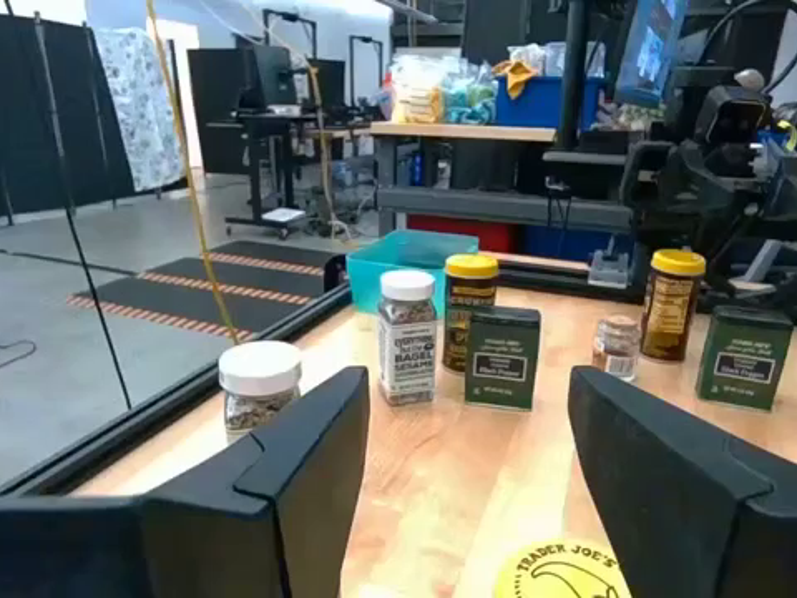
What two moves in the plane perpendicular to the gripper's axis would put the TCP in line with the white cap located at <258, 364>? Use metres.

Go 0.098 m to the left and 0.077 m down.

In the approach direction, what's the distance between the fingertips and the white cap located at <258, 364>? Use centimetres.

Around 17.0 cm to go.

